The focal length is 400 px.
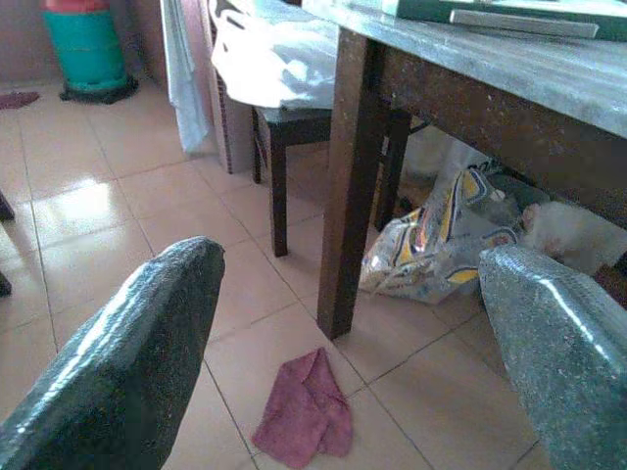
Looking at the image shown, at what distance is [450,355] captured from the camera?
0.924m

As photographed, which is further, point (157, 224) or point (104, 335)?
point (157, 224)

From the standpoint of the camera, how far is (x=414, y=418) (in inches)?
32.16

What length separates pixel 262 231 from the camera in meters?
1.216

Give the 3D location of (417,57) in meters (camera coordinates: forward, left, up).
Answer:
(0.426, -0.112, 0.187)

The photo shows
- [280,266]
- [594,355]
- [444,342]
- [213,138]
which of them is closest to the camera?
[594,355]

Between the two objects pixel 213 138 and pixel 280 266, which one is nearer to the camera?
pixel 280 266

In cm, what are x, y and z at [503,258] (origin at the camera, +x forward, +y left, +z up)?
(9.1, -4.3, -0.6)

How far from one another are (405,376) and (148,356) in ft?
2.962

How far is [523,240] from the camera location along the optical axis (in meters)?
0.873

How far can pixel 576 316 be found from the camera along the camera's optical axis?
0.066 m

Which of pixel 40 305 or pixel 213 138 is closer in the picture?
pixel 40 305

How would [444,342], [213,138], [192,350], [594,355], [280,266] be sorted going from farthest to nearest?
[213,138]
[280,266]
[444,342]
[192,350]
[594,355]

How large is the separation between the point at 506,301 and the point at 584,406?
0.028 metres

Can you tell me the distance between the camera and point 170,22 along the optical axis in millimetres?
1244

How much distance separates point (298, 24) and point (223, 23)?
0.592 feet

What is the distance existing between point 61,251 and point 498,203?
3.794 ft

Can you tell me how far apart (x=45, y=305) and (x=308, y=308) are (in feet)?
2.131

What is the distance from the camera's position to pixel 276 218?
105.5cm

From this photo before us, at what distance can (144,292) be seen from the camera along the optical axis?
0.070m

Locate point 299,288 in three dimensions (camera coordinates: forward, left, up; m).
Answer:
(1.052, 0.038, -0.152)

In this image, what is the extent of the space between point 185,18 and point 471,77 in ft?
3.871

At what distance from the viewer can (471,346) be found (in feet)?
3.106
